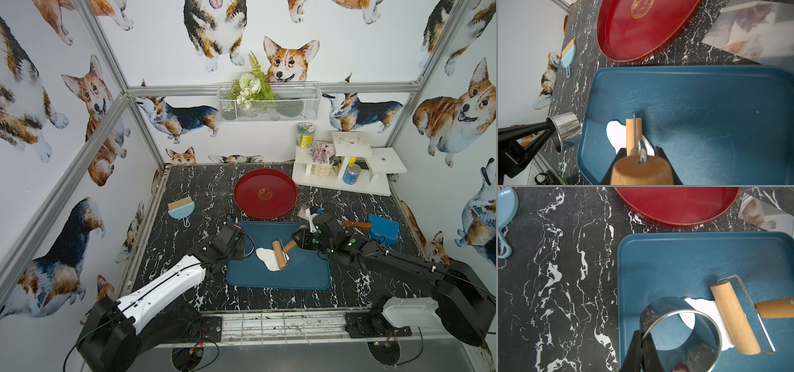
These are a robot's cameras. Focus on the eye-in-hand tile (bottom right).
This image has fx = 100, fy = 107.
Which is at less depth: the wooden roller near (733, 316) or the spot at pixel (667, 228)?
The wooden roller near (733, 316) is nearer the lens.

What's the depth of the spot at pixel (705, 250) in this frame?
Somewhere near 8.4 in.

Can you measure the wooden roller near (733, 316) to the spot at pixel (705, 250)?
My estimate is 4.9 in.

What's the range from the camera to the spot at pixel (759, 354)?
Approximately 7.3 in.

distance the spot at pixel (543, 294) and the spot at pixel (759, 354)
Approximately 15.6 in.

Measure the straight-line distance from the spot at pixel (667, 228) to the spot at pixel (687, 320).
They're about 6.8 in apart.

